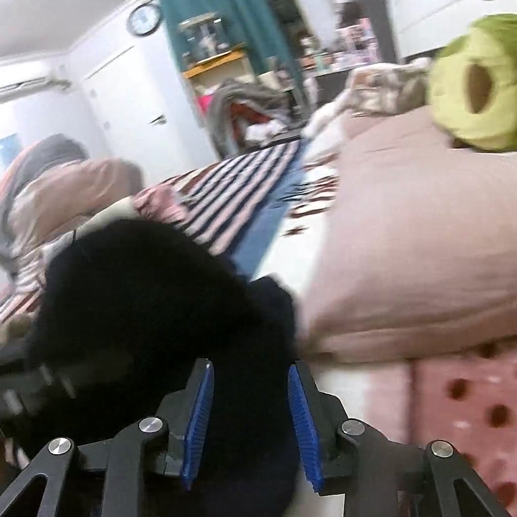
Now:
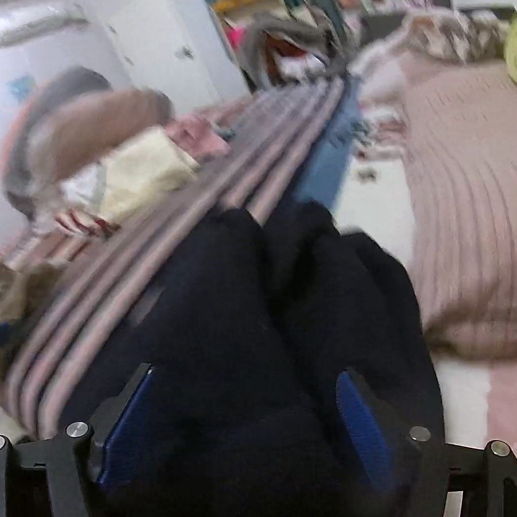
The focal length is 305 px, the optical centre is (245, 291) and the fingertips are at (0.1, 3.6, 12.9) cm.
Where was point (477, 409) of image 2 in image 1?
[355, 405]
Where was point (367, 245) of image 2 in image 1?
[269, 285]
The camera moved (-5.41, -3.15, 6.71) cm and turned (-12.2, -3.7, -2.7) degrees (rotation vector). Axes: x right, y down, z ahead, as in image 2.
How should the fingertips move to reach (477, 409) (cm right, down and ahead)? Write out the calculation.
Match in image 1: (355, 405)
Lens distortion: too large to triangulate
Depth ≈ 13.7 cm
Right of the camera ≈ 14.4 cm
Down from the camera ≈ 7.3 cm
From the fingertips = (right, down, depth) - fingertips = (14.4, 7.3, 13.7) - (0.1, 3.6, 12.9) = (14.3, 3.7, 0.8) cm
Between the fingers? no
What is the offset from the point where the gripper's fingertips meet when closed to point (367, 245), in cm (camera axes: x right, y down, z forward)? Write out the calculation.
Match in image 1: (269, 285)
Lens distortion: too large to triangulate
Depth ≈ 22.6 cm
Right of the camera ≈ 9.7 cm
Down from the camera ≈ -3.7 cm
From the fingertips = (right, down, depth) - fingertips = (9.7, -3.7, 22.6) - (0.1, 3.6, 12.9) = (9.6, -7.3, 9.7) cm
Between the fingers? no
